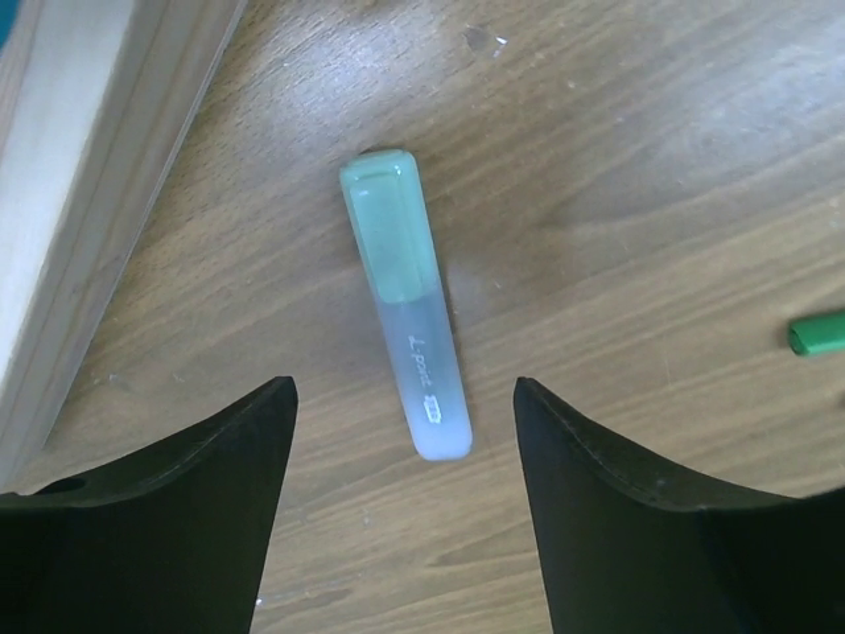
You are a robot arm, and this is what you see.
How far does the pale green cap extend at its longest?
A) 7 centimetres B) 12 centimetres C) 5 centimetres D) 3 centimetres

C) 5 centimetres

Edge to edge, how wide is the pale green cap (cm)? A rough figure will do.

2 centimetres

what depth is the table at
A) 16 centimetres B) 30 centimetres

A) 16 centimetres

